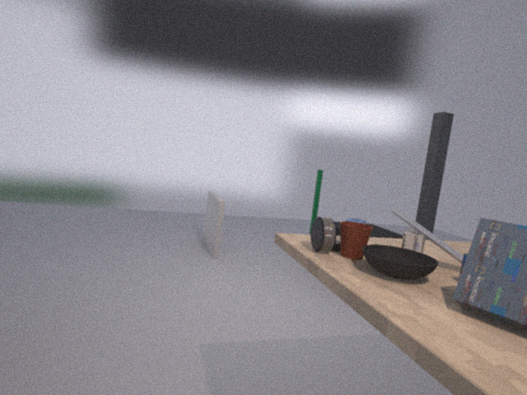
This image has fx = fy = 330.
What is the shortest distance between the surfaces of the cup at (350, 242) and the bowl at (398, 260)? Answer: Roughly 1.5 centimeters.
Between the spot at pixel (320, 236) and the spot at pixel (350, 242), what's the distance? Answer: Roughly 6.8 centimeters.
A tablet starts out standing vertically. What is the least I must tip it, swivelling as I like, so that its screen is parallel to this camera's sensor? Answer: Roughly 6°.
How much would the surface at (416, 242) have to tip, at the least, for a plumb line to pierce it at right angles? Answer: Roughly 90°.
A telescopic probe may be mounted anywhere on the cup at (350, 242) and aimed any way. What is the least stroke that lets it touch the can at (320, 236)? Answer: Roughly 1.4 centimeters.
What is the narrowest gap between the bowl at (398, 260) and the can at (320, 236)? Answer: Roughly 6.7 centimeters.
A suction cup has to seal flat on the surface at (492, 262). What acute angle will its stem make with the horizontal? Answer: Roughly 26°.
